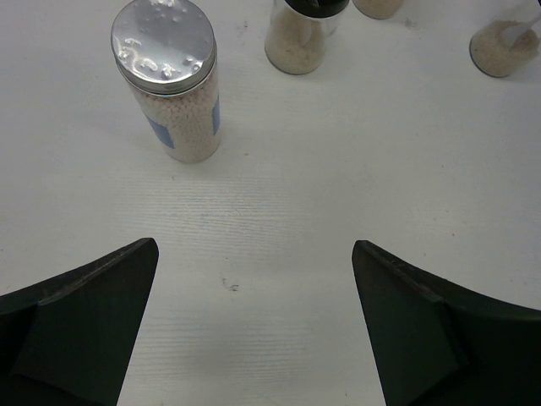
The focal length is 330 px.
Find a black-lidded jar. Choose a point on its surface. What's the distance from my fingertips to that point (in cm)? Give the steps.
Where the fingertips would meet: pixel (253, 246), depth ≈ 14.9 cm
Black-lidded jar: pixel (300, 38), depth ≈ 29.3 cm
Ahead = object depth - fingertip depth = 29.3 - 14.9 = 14.4 cm
Right of the fingertips ≈ 3.6 cm
Down from the fingertips ≈ -16.8 cm
Straight-line distance = sqrt(ahead^2 + right^2 + down^2) = sqrt(14.4^2 + 3.6^2 + (-16.8)^2) = 22.4 cm
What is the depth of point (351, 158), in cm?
33.8
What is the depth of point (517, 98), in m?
0.376
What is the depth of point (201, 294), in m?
0.299
